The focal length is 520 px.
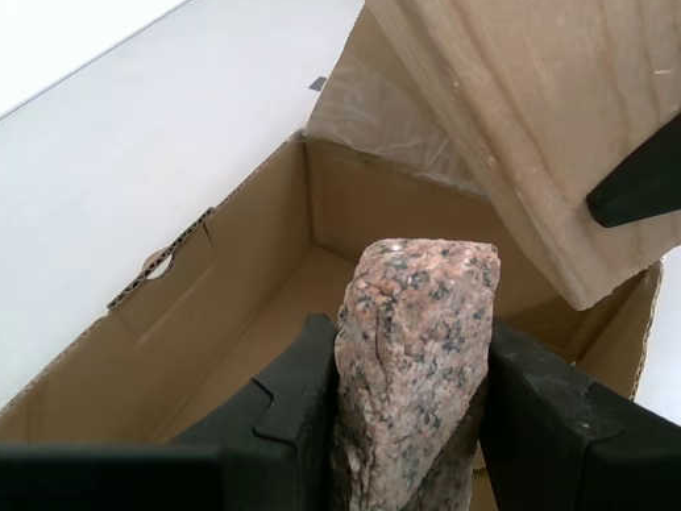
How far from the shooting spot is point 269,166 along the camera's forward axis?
10.79 inches

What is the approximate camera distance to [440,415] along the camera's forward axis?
0.079 m

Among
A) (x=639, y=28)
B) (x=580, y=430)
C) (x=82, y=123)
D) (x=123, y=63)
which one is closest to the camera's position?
(x=580, y=430)

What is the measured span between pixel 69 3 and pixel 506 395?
0.556 meters

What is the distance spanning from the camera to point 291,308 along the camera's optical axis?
334mm

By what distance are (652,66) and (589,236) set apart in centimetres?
4.1

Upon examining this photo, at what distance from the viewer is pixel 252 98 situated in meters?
0.484

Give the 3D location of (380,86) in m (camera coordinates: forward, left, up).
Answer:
(0.262, -0.020, 0.087)

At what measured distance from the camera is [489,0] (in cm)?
8.4

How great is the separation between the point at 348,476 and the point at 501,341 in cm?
3.5

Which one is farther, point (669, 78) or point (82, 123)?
point (82, 123)

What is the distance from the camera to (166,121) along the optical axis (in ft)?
1.521

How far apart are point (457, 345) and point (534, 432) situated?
0.016m

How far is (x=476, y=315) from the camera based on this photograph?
0.078 m

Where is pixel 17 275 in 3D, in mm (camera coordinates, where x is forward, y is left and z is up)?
(360, 224, -14)

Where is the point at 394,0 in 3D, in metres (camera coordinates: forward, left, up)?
(0.084, -0.009, 0.042)

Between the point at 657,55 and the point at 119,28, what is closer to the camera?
the point at 657,55

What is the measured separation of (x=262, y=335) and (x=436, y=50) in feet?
0.846

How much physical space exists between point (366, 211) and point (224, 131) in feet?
0.678

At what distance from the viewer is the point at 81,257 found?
0.369m

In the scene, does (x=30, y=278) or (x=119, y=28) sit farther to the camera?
(x=119, y=28)

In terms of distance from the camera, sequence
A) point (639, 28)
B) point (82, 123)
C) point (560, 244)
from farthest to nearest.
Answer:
point (82, 123) → point (560, 244) → point (639, 28)

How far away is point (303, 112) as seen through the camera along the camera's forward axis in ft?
1.542
